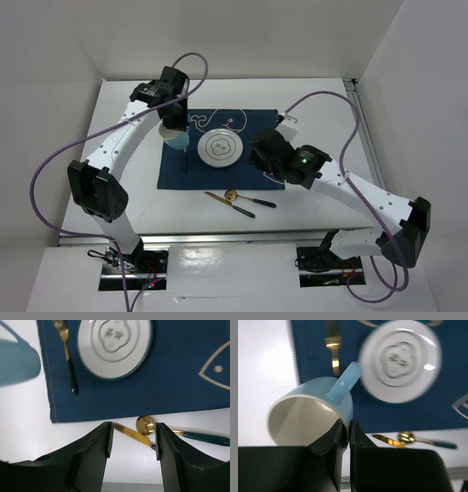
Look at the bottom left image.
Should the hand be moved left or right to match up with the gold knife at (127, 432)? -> left
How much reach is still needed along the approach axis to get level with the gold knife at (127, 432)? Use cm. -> 12.1 centimeters
